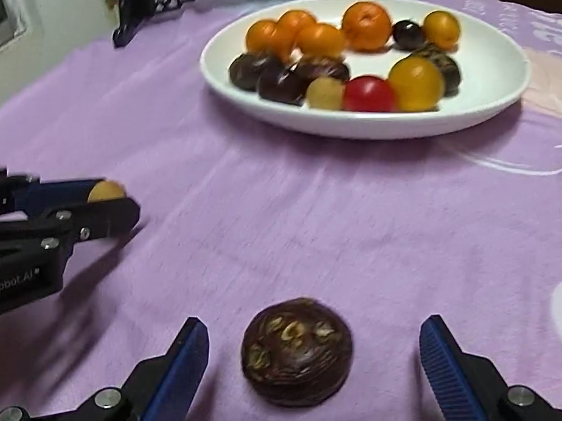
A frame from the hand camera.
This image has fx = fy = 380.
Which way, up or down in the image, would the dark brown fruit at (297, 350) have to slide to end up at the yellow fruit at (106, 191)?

Up

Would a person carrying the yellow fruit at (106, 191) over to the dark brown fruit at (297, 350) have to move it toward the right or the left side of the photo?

Right

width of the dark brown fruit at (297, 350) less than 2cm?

No

